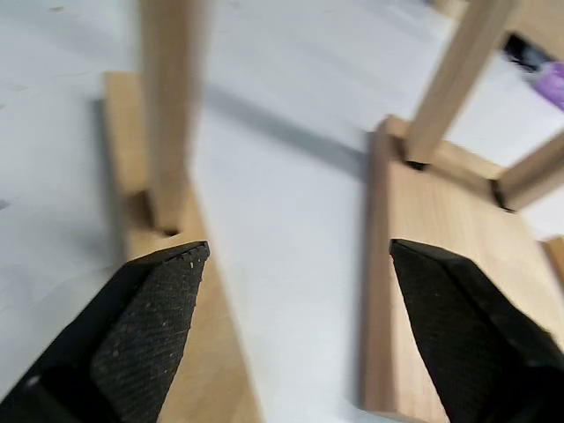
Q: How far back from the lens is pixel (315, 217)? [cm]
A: Seen from the camera, pixel (315, 217) lies at a depth of 18.1 centimetres.
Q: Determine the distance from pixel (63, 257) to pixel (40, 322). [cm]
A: The vector from pixel (63, 257) to pixel (40, 322) has a length of 2.8 centimetres.
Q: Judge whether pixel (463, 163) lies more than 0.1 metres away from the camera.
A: yep
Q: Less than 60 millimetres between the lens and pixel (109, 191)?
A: nope
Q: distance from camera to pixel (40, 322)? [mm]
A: From the viewpoint of this photo, pixel (40, 322) is 105 millimetres away.
